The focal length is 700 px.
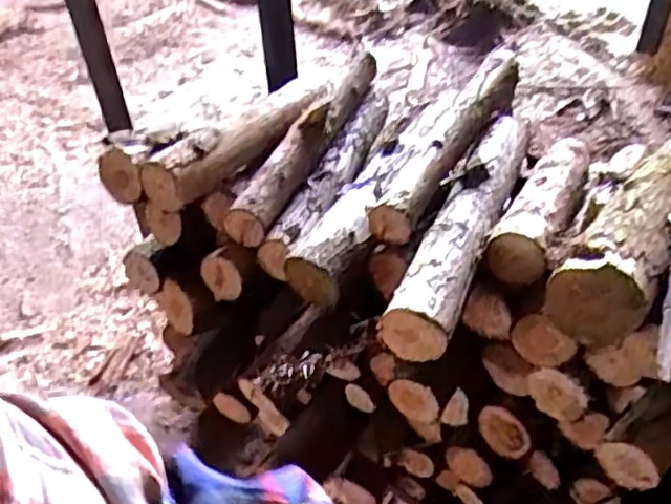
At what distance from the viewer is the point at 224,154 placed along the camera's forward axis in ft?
3.79

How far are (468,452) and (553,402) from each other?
198 millimetres

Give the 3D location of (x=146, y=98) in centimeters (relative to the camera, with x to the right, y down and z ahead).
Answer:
(-75.8, -61.6, 275.9)

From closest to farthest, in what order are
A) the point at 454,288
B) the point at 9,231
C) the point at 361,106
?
the point at 454,288
the point at 361,106
the point at 9,231

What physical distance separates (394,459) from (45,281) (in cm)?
141.5

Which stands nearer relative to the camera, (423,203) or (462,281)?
(462,281)

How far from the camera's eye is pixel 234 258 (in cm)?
110.0

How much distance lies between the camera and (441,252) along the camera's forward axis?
2.898ft

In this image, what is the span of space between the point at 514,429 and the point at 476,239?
10.97 inches

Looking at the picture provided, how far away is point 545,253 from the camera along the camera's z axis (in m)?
0.84

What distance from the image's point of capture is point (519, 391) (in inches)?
40.32

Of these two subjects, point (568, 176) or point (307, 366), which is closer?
point (307, 366)

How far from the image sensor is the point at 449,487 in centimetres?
111.8

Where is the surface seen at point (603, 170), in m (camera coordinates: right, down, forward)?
(0.452, -0.137, 1.207)

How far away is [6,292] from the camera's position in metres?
2.10

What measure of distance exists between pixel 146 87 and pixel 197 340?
1848mm

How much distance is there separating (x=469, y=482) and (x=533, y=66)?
209.4 centimetres

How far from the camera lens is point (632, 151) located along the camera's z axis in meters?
1.19

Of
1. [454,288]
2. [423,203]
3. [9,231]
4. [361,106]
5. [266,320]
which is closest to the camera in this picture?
[454,288]

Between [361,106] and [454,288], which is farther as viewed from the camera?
[361,106]

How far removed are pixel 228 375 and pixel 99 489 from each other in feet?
3.18

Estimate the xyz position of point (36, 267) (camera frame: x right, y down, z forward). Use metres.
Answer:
(-0.933, 0.047, 2.129)

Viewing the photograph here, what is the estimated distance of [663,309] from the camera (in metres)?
0.75
